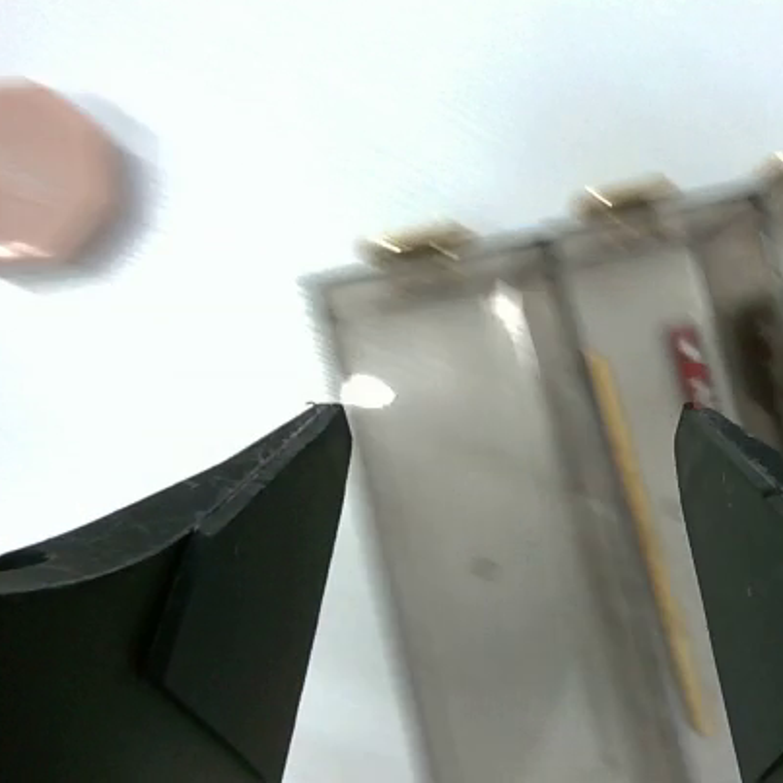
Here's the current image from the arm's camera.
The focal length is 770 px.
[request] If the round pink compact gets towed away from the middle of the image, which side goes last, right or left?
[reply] Right
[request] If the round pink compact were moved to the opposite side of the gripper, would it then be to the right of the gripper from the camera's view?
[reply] Yes
